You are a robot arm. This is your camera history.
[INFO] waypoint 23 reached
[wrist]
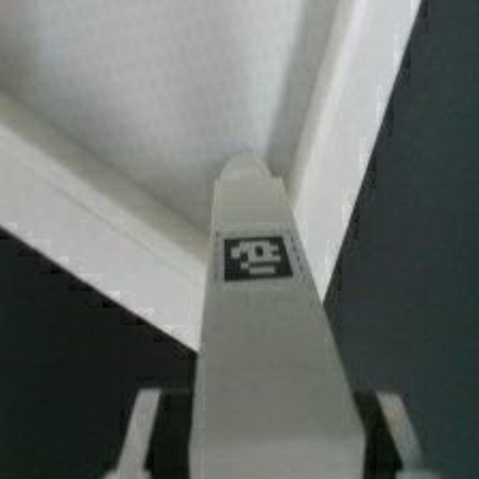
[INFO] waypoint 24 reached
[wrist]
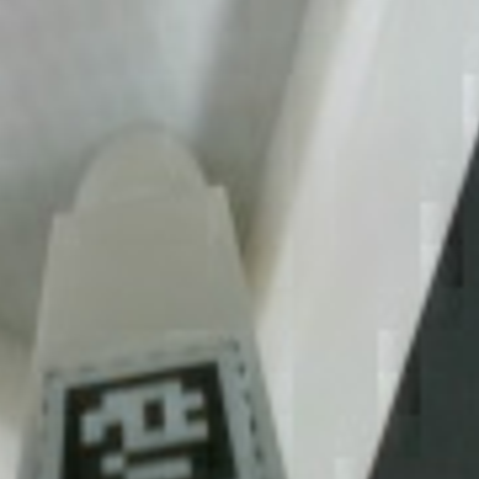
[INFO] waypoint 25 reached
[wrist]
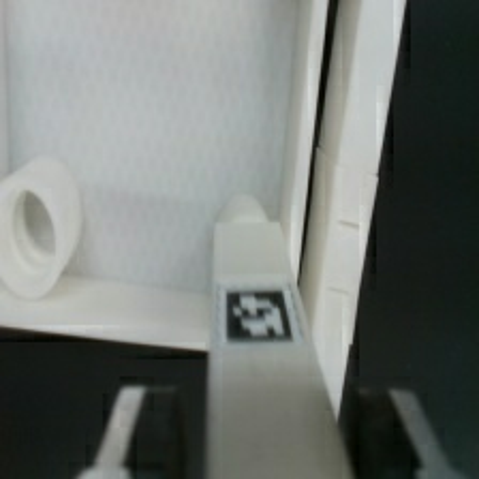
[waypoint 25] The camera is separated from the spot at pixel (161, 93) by eighteen centimetres.
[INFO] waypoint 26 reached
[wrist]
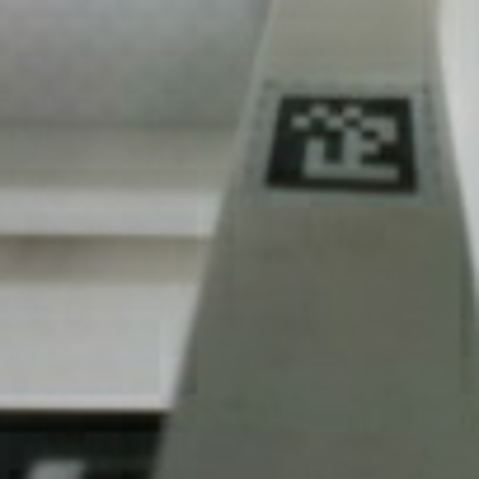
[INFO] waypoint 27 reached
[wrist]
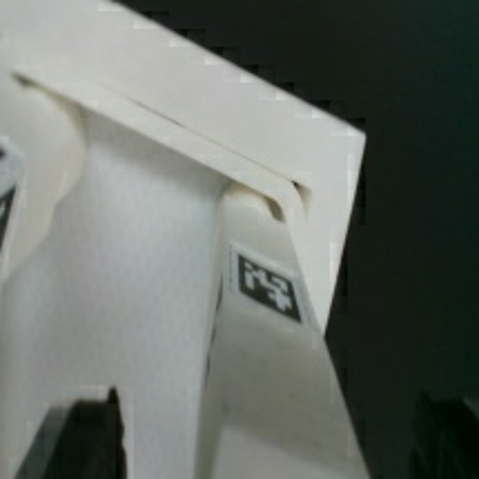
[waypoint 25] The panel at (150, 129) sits eighteen centimetres from the camera.
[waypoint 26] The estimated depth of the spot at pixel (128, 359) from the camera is nineteen centimetres.
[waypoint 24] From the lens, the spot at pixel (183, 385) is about eleven centimetres away.
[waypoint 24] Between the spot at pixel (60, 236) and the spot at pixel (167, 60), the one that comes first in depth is the spot at pixel (60, 236).
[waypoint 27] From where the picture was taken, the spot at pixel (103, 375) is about twenty-one centimetres away.
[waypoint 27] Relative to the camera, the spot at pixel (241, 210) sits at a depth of sixteen centimetres.
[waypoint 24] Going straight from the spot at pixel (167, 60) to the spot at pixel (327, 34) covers three centimetres.
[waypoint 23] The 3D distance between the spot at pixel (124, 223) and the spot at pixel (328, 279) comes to ten centimetres.
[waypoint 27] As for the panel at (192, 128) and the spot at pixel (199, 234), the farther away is the spot at pixel (199, 234).
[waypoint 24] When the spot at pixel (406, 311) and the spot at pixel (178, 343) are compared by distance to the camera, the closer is the spot at pixel (178, 343).
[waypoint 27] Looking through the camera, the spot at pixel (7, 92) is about fifteen centimetres away.
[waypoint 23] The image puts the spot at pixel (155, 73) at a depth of seventeen centimetres.
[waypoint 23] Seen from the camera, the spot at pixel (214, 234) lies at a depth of eleven centimetres.
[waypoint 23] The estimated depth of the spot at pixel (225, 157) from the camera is eighteen centimetres.
